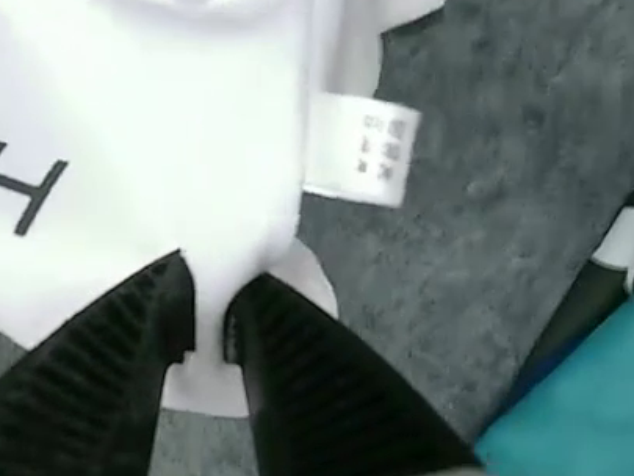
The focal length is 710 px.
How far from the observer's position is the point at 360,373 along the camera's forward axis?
0.338 feet

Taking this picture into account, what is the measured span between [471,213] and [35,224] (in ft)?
0.510

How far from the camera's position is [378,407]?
97 millimetres

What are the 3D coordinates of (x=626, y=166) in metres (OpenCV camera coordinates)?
(0.106, -0.025, 0.255)

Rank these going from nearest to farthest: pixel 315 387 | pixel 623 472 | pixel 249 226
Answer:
pixel 315 387 < pixel 249 226 < pixel 623 472

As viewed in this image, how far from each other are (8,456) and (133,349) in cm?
2.4

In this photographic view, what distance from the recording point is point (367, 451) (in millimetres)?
90

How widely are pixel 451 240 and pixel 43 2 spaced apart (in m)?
0.158

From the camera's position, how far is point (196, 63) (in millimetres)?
159

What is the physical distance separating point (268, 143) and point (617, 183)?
0.510 feet

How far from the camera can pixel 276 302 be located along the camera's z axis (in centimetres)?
12.1

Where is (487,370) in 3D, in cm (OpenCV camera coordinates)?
(6.3, 4.9, 27.8)

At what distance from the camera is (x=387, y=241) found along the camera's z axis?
25.6 cm

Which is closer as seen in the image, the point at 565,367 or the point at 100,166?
the point at 100,166

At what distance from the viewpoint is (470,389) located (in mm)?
280

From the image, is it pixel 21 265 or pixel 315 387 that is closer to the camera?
pixel 315 387

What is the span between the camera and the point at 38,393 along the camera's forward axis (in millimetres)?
93

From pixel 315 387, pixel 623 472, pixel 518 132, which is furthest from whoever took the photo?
pixel 518 132

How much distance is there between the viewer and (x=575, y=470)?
0.218 metres

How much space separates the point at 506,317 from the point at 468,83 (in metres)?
0.087

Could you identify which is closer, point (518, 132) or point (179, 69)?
point (179, 69)

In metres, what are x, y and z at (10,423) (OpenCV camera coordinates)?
(-0.038, 0.023, 0.088)

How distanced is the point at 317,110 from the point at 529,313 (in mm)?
150
